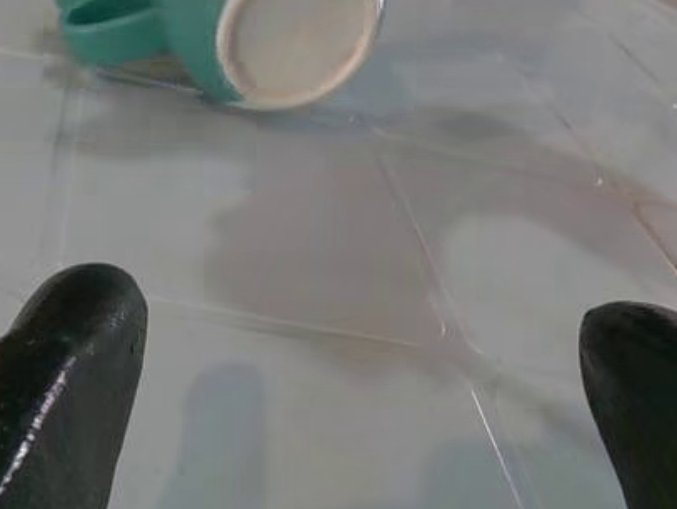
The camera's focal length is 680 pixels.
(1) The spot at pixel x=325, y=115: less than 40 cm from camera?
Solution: yes
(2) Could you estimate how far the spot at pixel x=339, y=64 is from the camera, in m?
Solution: 0.227 m
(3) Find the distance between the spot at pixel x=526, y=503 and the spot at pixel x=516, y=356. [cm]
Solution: 4.7 cm
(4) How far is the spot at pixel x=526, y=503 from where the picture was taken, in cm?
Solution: 15.4 cm
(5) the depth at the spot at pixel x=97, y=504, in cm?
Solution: 8.0 cm
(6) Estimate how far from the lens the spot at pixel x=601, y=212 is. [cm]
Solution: 26.9 cm
